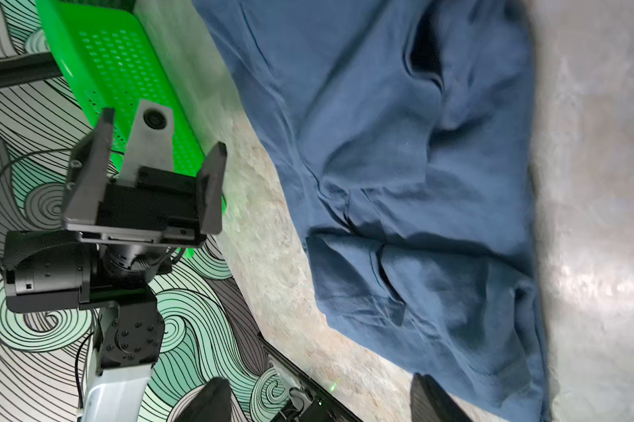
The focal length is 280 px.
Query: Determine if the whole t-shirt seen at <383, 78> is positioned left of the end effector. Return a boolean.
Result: false
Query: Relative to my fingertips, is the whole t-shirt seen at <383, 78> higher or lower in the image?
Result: higher
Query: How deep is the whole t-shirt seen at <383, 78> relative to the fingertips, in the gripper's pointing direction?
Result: about 11 centimetres
